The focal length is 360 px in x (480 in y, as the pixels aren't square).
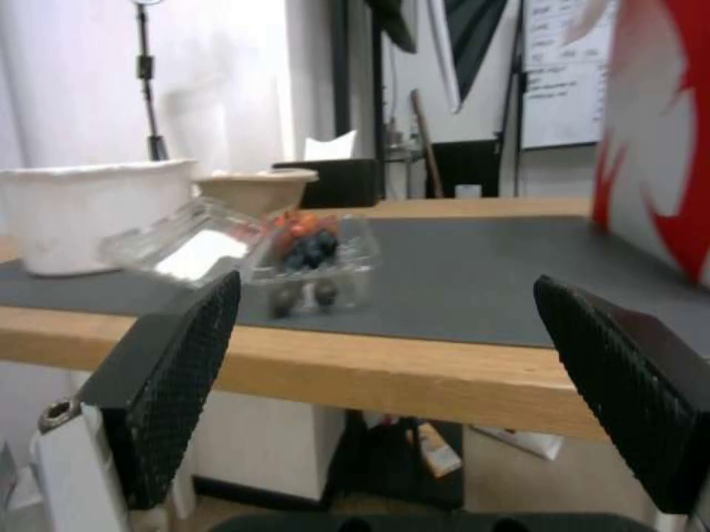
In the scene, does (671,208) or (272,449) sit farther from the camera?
(272,449)

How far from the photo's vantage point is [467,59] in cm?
126.3

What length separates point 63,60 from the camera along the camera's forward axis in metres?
1.06

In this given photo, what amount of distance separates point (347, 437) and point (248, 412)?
1.270ft

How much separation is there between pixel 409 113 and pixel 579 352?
269.1 cm

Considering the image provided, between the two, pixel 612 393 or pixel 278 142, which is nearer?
pixel 612 393

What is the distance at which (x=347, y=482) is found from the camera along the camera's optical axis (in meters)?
1.15

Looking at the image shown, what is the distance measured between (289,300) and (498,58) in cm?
259.9

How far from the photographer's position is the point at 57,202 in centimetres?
38.2

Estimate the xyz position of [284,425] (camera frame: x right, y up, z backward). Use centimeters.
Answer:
(-22.0, -36.6, -108.6)

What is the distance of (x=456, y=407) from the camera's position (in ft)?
0.51

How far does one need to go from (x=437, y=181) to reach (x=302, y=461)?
6.323 feet

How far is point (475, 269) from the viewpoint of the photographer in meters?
0.31

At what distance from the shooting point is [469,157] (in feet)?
8.53

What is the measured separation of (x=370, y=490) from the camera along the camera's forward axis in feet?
3.69

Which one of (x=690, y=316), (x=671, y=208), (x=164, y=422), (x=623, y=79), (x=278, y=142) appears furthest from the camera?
(x=278, y=142)

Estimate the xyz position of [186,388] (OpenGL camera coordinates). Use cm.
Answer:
(-3.9, -2.1, -8.3)

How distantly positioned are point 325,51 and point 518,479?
1210mm

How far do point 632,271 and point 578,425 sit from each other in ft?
0.67

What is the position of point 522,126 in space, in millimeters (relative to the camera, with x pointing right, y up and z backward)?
(1090, 686, -2352)

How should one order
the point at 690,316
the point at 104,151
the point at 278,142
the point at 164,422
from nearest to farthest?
1. the point at 164,422
2. the point at 690,316
3. the point at 278,142
4. the point at 104,151

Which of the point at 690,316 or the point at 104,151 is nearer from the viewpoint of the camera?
the point at 690,316

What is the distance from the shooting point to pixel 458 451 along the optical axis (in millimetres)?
1197
